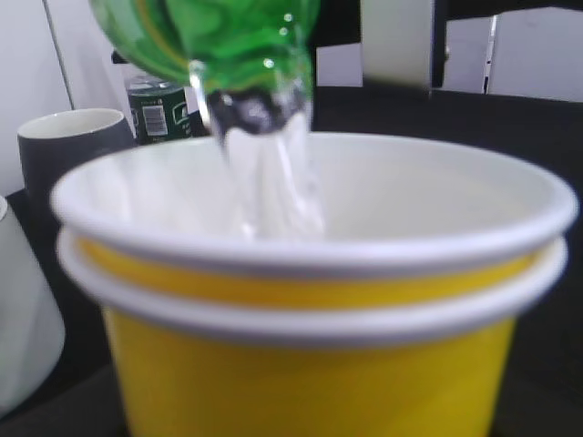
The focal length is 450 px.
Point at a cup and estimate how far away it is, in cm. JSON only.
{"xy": [59, 141], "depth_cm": 32.1}
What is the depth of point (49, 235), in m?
0.349
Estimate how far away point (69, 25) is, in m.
0.458
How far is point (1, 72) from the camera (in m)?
0.410
